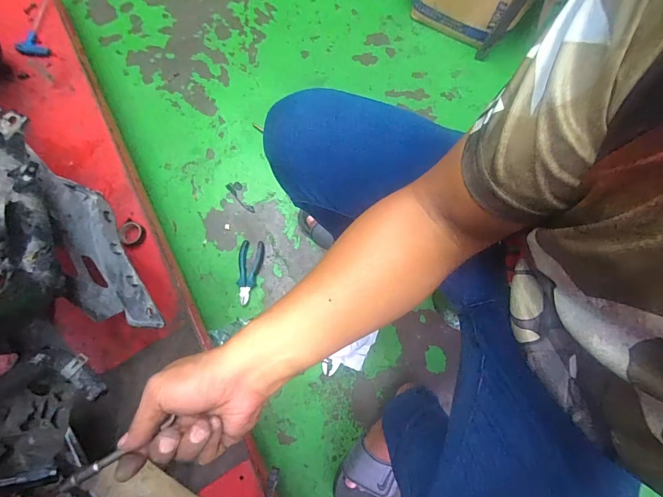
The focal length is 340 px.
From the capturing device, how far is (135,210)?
0.716 metres

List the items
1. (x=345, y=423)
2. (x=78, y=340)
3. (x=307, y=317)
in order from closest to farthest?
(x=307, y=317) < (x=78, y=340) < (x=345, y=423)

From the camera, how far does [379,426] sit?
0.703 m

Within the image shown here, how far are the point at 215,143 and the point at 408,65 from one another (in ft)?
1.920

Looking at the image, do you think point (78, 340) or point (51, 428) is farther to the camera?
point (78, 340)

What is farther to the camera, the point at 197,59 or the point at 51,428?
the point at 197,59

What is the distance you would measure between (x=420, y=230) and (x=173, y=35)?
106.3 cm

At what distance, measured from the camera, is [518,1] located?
851mm

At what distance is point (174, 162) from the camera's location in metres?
0.914

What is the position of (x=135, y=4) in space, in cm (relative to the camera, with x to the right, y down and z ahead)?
(-58.8, -73.2, 102.6)

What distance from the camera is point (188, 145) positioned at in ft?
3.032

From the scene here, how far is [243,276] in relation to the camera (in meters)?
0.813

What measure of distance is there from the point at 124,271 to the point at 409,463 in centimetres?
46.3

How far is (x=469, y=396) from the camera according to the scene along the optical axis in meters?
0.413

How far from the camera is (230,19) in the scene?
100.7cm

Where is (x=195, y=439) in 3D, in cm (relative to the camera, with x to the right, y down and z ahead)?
(-11.0, 15.5, 27.8)

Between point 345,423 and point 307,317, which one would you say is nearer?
point 307,317

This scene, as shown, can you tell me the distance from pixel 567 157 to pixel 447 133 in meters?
0.281

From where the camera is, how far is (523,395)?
14.36 inches

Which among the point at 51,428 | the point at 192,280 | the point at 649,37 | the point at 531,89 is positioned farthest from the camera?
the point at 192,280

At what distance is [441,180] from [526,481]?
28.9 cm

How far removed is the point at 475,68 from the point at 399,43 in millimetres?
226

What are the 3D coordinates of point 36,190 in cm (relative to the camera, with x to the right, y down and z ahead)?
(-38.9, -7.6, 45.2)
